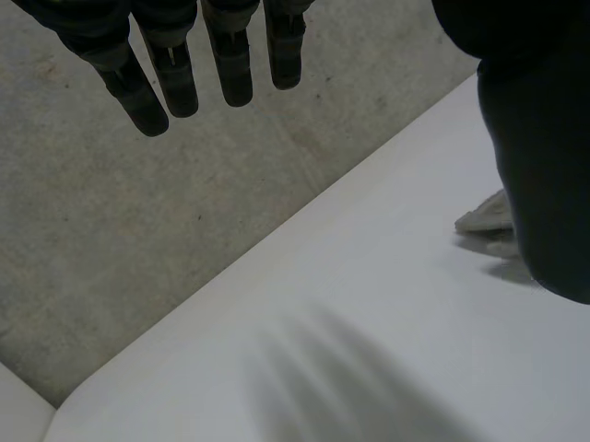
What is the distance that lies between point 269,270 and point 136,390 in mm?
226

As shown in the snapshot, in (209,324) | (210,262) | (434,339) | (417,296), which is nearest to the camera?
(434,339)

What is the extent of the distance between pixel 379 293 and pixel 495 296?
10.2 cm

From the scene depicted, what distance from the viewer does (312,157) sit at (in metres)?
0.680

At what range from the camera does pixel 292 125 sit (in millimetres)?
659

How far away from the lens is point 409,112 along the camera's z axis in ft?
2.449

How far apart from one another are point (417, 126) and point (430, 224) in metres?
0.376

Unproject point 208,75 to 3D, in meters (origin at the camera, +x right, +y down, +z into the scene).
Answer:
(-0.144, -0.246, 0.594)

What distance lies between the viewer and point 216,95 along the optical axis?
60.3cm

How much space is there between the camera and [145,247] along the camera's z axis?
59.1 centimetres

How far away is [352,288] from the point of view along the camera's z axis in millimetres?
365

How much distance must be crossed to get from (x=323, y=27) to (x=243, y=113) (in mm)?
223

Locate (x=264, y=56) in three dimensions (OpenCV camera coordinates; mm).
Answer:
(-55, -291, 624)

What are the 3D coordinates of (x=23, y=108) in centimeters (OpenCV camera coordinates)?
(-38.7, -16.5, 51.0)

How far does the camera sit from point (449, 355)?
238mm

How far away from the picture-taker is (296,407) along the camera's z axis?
275mm

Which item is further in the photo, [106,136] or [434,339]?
[106,136]

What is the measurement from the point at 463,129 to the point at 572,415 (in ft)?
1.537

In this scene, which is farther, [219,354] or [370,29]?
[370,29]

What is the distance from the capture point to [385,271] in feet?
1.174

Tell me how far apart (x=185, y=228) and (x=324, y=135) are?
30.7cm

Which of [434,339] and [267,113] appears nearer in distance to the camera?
[434,339]

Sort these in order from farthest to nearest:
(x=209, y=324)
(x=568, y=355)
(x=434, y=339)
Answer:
(x=209, y=324) → (x=434, y=339) → (x=568, y=355)
